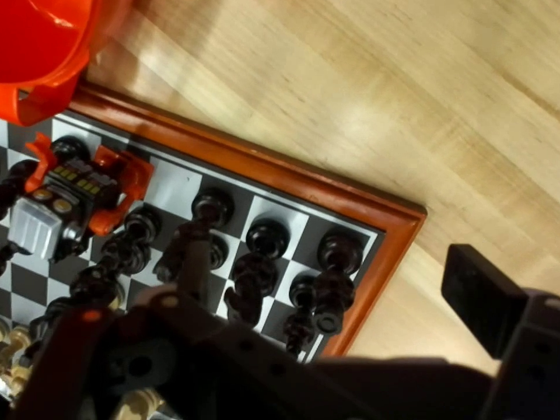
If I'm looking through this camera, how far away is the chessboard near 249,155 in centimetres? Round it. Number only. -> 29
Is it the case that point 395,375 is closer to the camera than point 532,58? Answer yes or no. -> yes
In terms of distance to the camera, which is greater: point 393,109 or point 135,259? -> point 135,259
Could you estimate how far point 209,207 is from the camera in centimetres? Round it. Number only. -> 29
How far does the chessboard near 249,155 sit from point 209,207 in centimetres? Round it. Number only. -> 4
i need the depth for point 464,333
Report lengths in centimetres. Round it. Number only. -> 33
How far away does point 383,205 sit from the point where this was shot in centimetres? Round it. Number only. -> 28
